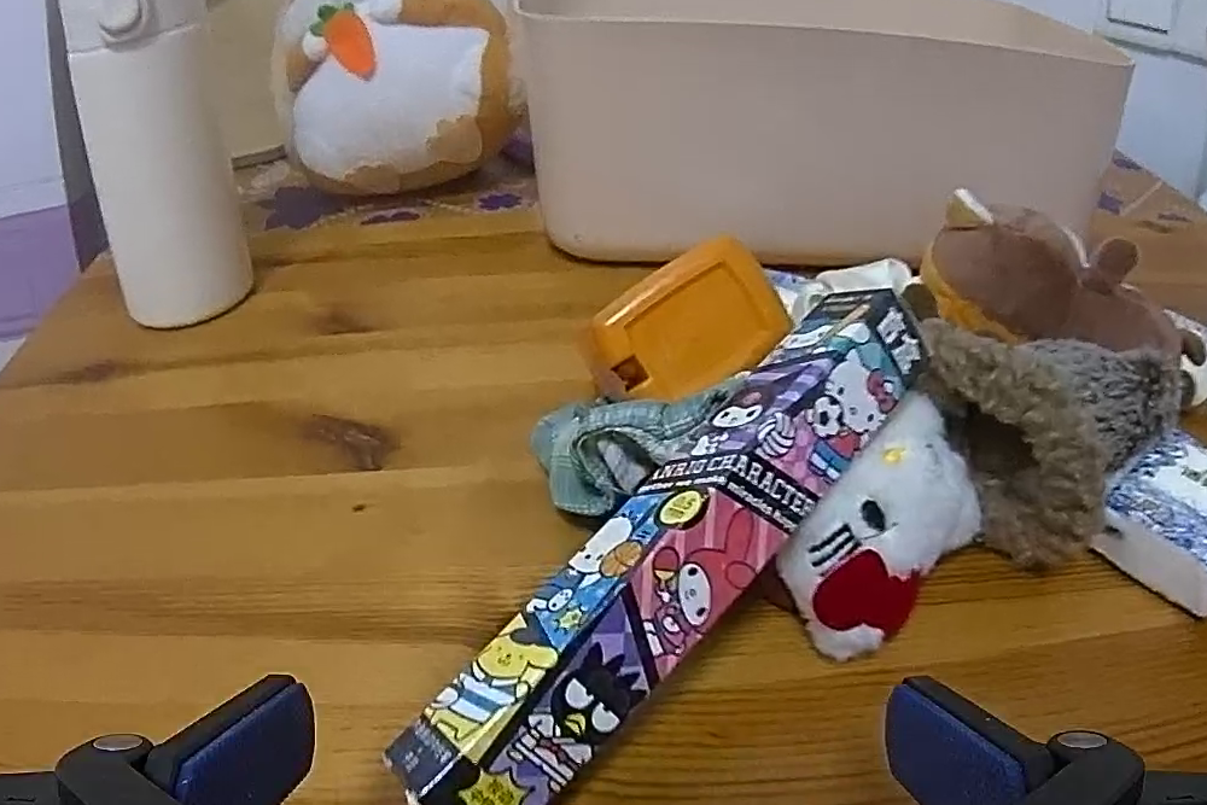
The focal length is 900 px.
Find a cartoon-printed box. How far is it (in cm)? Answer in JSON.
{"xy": [497, 745], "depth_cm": 17.1}
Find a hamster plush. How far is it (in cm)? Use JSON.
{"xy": [397, 86], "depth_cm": 43.4}
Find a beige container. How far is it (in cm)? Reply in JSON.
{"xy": [806, 118], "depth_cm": 35.1}
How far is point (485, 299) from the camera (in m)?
0.392
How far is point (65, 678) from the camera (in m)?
0.218
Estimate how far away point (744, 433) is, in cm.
20.0
